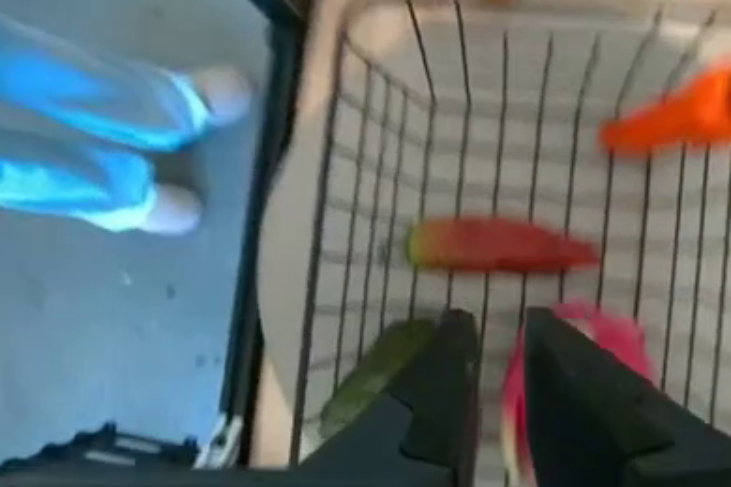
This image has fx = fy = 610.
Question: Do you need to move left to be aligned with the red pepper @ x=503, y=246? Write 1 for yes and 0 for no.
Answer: 0

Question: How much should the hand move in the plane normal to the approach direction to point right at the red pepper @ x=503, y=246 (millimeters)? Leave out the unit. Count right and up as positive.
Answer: 35, -90

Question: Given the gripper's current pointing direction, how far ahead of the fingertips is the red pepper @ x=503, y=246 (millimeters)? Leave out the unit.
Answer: 271

